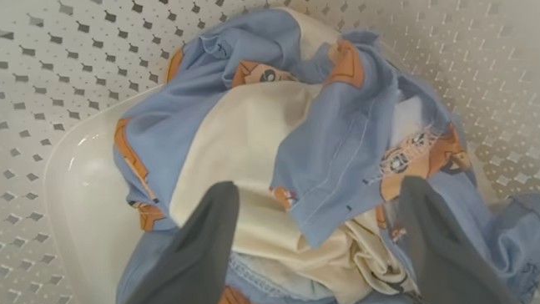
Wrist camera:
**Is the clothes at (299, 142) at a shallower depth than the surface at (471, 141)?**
yep

